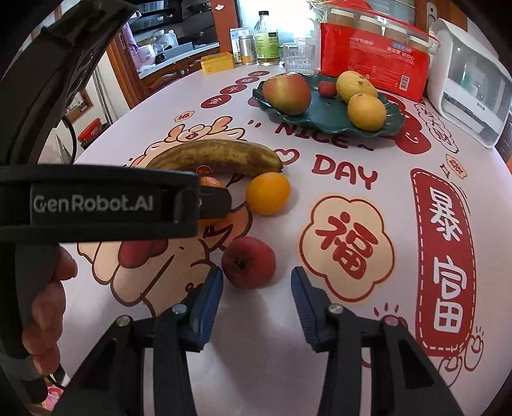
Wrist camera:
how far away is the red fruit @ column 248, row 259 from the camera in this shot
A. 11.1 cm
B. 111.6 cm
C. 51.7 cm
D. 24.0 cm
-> A
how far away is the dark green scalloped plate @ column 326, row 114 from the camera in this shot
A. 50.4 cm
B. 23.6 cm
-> B
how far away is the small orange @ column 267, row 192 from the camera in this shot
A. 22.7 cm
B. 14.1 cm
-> B
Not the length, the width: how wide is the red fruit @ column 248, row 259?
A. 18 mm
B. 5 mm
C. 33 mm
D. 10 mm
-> C
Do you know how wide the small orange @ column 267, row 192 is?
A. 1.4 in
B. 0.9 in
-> A
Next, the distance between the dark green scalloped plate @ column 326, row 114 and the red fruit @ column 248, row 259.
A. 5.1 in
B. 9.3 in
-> B
